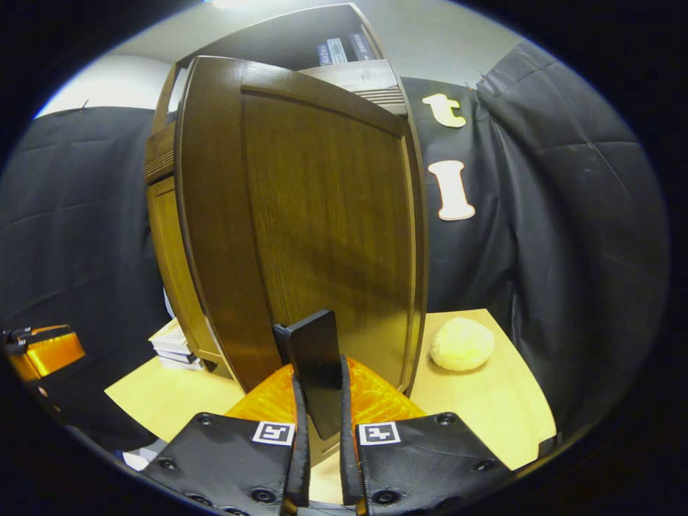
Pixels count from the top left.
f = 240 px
Roughly how far is pixel 213,381 from pixel 318,341 in the actual scene? (in mm) Tell me briefly. 609 millimeters
Please tell me the depth of pixel 168,137 as seen from the camera. (in mm) Tell me briefly. Estimated at 322 millimeters.
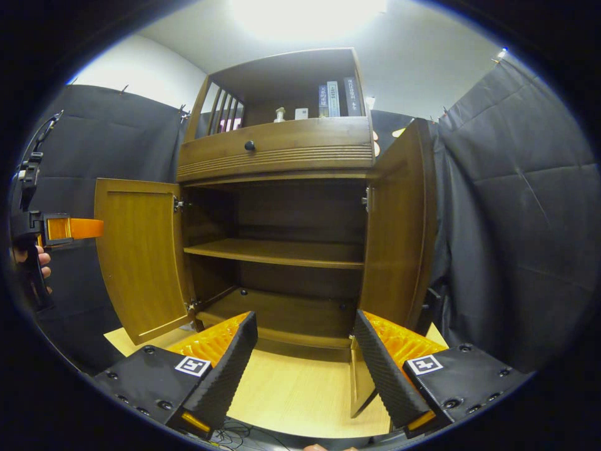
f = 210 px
Roughly how far is pixel 173,212 from pixel 469,208 in the actual scene? (in mm) Tell me briefly. 1277 millimeters
Please tell me the depth of pixel 179,236 as seen from the camera. (in mm) Tell me briefly. Estimated at 546 millimeters.
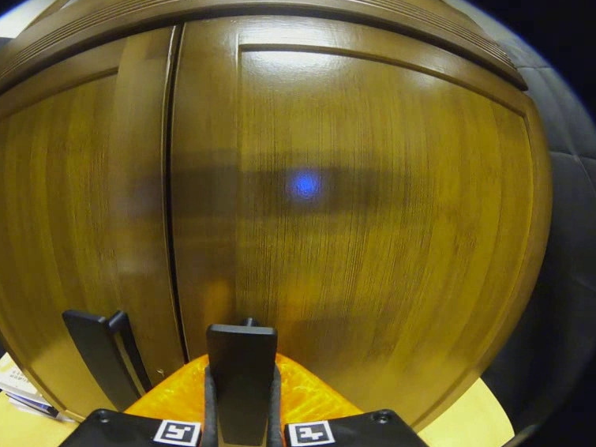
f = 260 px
Roughly how far is pixel 305,161 from pixel 316,159 in the actual scene? (in mm) Tell me briefly. 5 millimeters
Please tell me the depth of pixel 115,414 as seen from the camera. (in mm) Tell me briefly. Estimated at 45 millimeters.
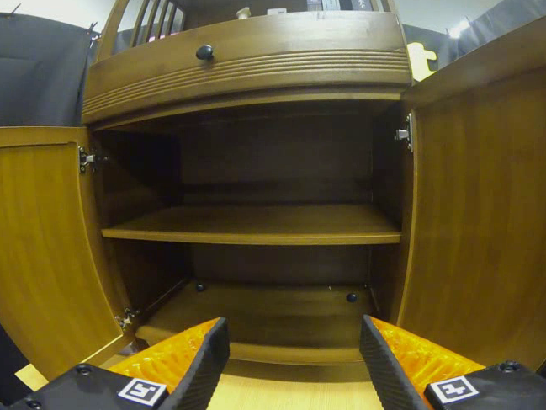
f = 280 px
Roughly how far is pixel 474,93 from pixel 219,242 in the actual scene? (in mm) Tell me briefly. 377 millimeters
Please tell me the depth of pixel 90,162 as seen from the camera. (in mm) Tell me briefly. Estimated at 423 millimeters.
